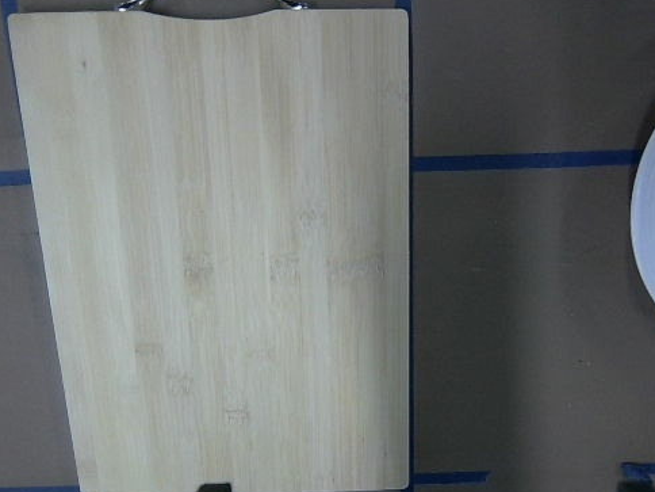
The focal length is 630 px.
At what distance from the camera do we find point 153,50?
1.305 feet

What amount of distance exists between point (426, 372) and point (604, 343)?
13.0cm

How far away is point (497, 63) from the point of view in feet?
1.311

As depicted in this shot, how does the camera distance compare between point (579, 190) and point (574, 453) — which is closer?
point (579, 190)

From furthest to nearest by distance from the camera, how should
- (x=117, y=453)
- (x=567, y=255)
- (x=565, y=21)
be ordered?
(x=117, y=453) > (x=567, y=255) > (x=565, y=21)

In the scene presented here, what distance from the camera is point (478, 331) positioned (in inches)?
17.33

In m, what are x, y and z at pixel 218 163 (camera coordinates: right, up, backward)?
(-0.069, 0.052, -0.409)

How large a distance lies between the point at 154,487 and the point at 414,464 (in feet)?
0.633

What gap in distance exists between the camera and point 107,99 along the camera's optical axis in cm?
40.5

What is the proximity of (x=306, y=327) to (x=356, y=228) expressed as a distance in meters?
0.077

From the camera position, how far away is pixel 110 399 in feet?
1.474

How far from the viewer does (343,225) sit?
0.415 m

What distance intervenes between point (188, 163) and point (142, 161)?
1.15 inches

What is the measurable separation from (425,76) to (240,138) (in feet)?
0.408

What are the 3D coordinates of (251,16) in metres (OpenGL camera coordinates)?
(-0.046, 0.139, -0.392)

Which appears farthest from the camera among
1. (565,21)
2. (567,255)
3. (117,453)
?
(117,453)

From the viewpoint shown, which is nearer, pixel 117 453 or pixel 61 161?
pixel 61 161

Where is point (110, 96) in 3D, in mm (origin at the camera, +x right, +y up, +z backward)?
(-134, 92, -405)

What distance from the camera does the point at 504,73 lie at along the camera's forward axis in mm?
401

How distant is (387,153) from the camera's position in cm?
40.4

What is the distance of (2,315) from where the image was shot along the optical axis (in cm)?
45.2

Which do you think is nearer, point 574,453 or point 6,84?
point 6,84

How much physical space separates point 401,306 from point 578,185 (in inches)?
5.73
